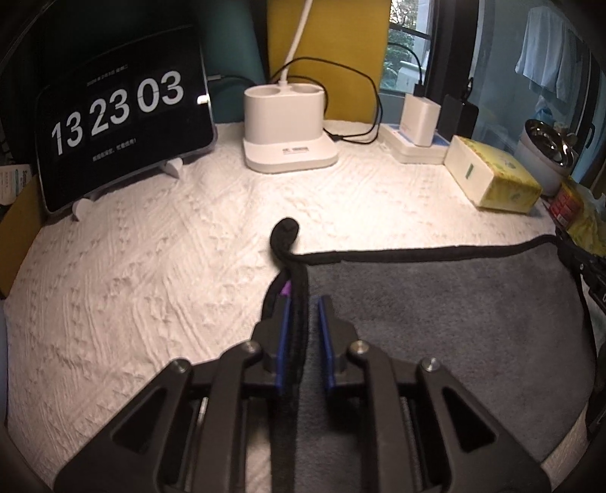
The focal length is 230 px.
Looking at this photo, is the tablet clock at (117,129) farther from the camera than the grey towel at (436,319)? yes
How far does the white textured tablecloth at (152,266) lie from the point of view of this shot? 14.6 cm
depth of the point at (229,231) 17.0 cm
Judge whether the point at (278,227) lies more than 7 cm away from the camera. yes
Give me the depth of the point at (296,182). 21.2 cm
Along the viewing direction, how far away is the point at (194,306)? 12.9 cm
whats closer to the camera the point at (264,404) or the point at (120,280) the point at (264,404)
